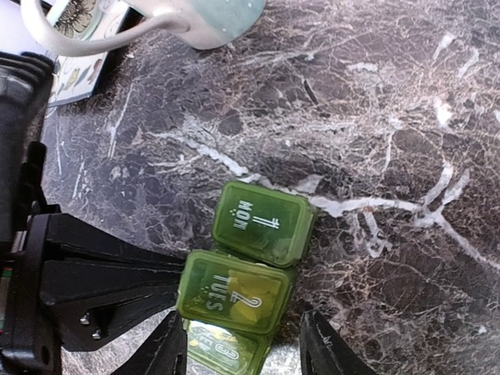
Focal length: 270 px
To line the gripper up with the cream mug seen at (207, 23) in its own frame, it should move 0.9 inches to the left and 4.6 inches up.
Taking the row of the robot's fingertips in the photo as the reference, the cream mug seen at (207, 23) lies above it.
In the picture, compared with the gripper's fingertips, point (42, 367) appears lower.
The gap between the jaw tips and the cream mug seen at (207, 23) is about 6.4 inches.
